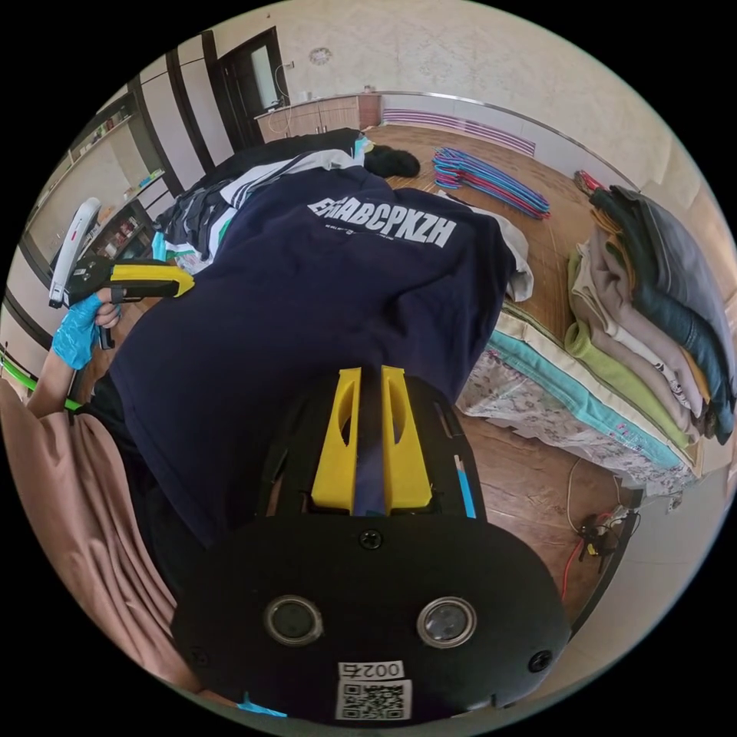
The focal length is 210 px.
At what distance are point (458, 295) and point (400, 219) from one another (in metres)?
0.227

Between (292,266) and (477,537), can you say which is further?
(292,266)

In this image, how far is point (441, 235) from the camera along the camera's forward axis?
1.150ft

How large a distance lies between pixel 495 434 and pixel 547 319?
0.704 m

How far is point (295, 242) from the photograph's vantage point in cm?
36.7

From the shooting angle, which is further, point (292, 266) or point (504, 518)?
point (504, 518)

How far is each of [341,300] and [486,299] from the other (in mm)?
232

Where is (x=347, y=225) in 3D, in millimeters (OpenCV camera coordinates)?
(-54, -323, 414)

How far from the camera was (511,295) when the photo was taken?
329 mm

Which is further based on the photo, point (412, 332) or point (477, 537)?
point (412, 332)

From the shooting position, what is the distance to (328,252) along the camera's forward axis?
1.196ft

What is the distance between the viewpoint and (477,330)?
11.99 inches

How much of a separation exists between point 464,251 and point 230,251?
0.461 metres

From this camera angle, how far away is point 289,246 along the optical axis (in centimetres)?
36.2

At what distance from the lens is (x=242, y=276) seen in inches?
13.09

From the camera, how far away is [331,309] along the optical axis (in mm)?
313

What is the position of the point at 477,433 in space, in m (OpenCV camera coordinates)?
(0.474, 0.282, 0.872)

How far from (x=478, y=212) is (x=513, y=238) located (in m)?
0.125

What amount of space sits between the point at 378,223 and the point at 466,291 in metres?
0.258

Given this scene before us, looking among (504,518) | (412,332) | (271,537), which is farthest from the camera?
(504,518)

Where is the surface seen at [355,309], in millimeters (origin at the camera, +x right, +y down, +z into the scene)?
(-25, -92, 317)

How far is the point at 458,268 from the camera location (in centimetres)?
31.9

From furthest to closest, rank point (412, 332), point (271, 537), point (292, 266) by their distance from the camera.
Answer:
1. point (292, 266)
2. point (412, 332)
3. point (271, 537)
